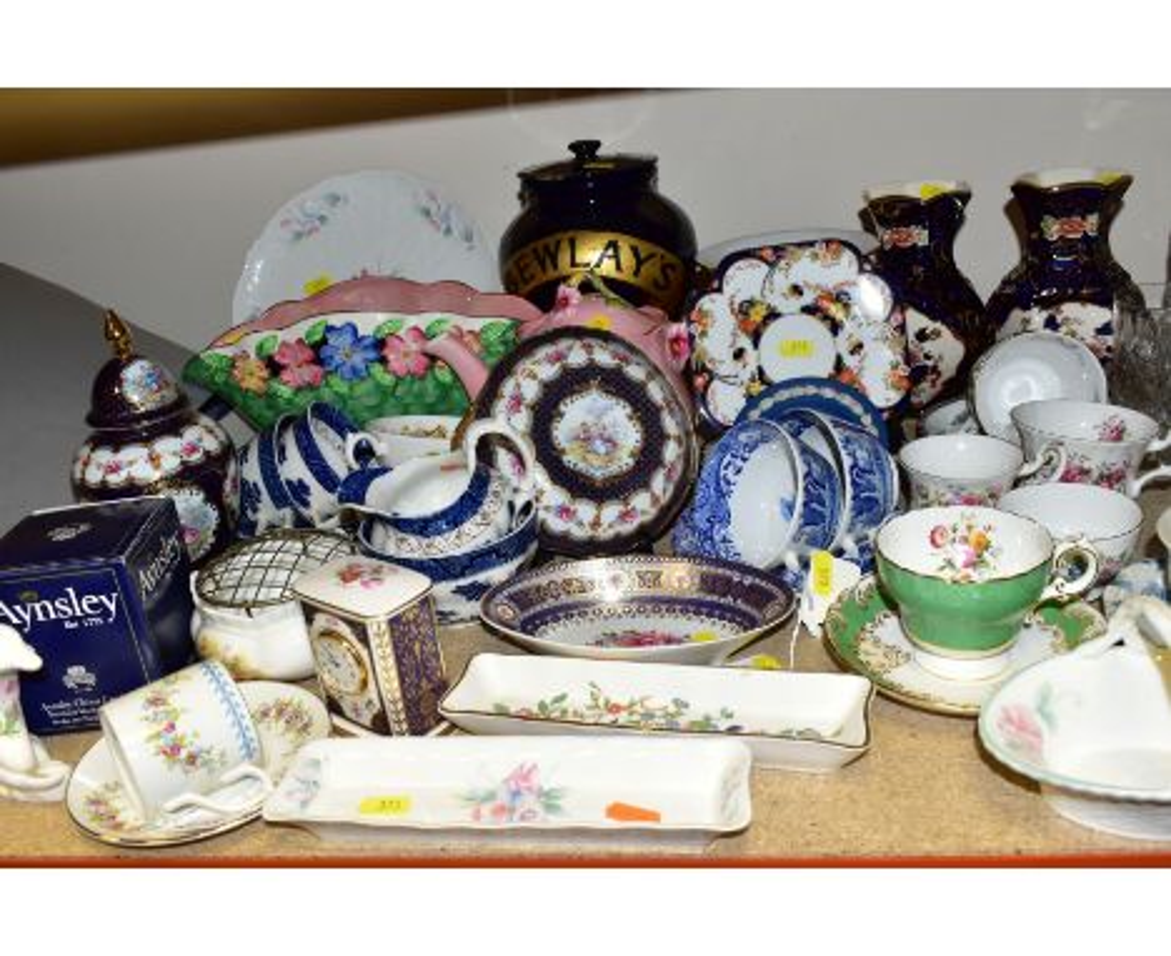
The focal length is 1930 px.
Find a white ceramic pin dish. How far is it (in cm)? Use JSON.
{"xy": [519, 792], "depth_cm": 91.7}
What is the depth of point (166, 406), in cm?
109.6
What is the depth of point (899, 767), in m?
0.927
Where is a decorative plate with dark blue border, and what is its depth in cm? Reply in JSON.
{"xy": [596, 439], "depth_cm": 110.8}
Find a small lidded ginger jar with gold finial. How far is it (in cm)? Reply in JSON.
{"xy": [156, 446], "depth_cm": 109.1}
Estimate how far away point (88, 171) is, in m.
1.403
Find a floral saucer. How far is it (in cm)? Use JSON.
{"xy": [919, 686], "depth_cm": 95.9}
